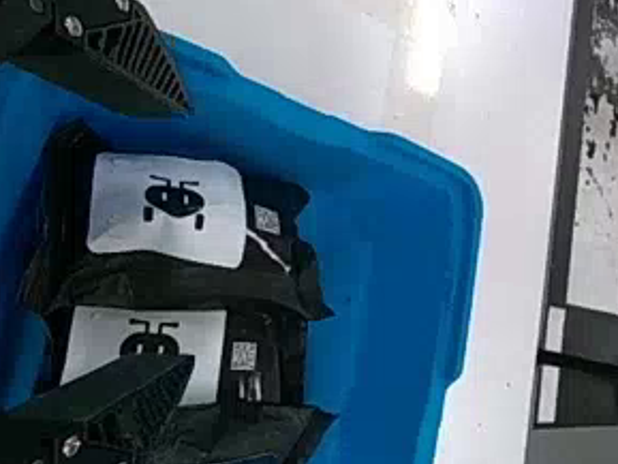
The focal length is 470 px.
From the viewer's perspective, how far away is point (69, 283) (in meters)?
0.192

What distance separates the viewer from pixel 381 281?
298mm

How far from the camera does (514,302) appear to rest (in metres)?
0.388

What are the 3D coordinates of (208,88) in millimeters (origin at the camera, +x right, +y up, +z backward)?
(-42, 61, -203)

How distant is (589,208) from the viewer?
1.742 m

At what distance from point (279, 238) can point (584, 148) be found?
1903 millimetres

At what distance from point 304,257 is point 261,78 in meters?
0.116

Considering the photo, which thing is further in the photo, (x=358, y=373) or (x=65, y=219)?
(x=358, y=373)

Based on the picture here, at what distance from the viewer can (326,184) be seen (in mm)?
283

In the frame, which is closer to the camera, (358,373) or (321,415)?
(321,415)

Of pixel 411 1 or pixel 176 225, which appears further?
pixel 411 1

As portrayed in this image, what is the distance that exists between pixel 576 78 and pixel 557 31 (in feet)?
5.234

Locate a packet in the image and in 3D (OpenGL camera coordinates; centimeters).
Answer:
(165, 208), at (-6.1, 1.0, -20.8)

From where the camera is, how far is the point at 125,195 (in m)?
0.205

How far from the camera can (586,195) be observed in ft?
5.708

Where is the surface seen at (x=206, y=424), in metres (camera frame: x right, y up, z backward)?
(-0.044, -0.083, -0.206)

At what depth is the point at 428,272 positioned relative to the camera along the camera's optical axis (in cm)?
27.1

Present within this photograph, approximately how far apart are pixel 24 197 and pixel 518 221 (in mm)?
357
